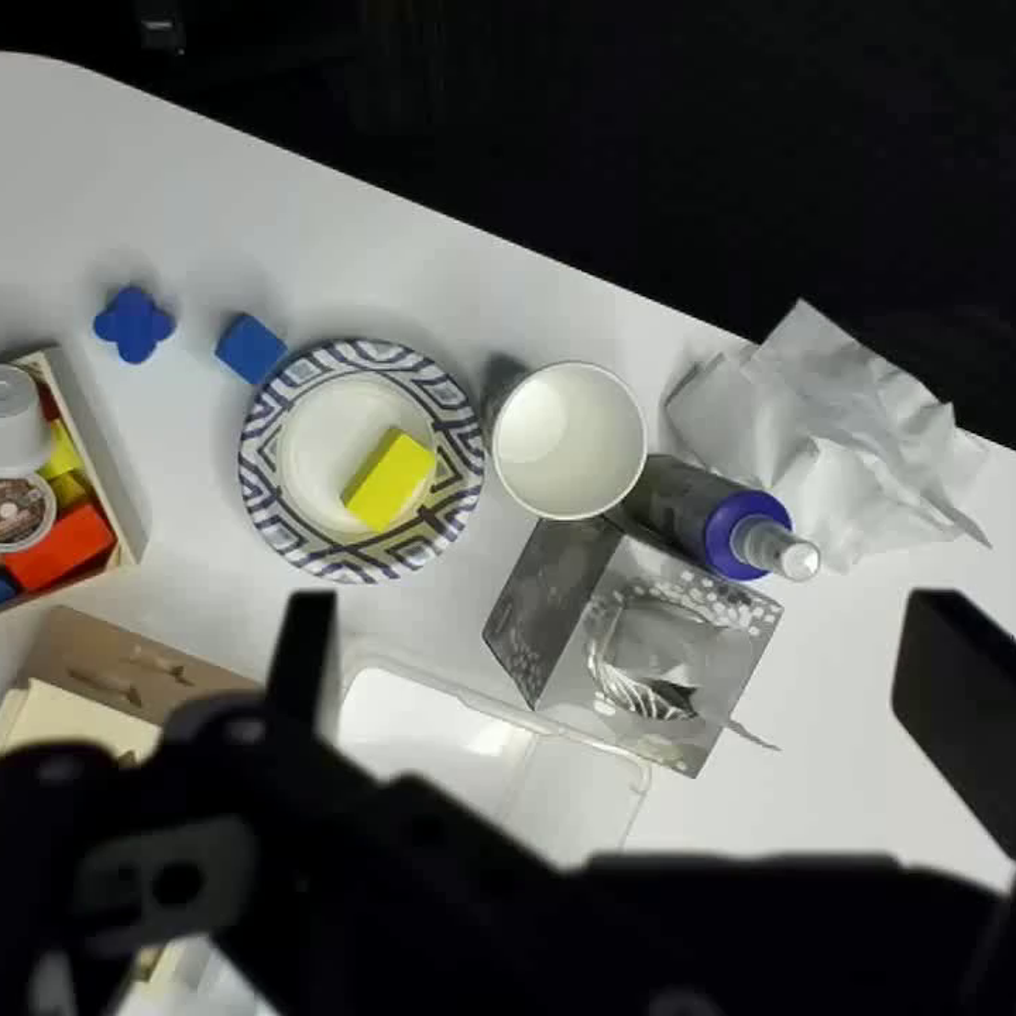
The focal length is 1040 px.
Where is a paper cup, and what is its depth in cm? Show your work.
Pixel: (572, 442)
Edge pixels: (534, 371), (603, 510)
Apparent span = sqrt((603 - 534)^2 + (510 - 371)^2) = 155 px
Real span: about 9.1 cm
Distance from the camera = focal length * real span / apparent span = 1040 * 9.1 / 155 = 61.1 cm
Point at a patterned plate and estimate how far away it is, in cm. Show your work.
Pixel: (371, 378)
Edge pixels: (237, 460), (484, 460)
Apparent span = 484 - 237 = 247 px
Real span: about 15.3 cm
Distance from the camera = focal length * real span / apparent span = 1040 * 15.3 / 247 = 64.4 cm
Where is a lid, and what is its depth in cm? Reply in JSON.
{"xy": [553, 785], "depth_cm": 72.5}
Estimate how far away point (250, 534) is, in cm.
66.7
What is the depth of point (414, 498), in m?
0.661
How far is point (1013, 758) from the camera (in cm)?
12.8
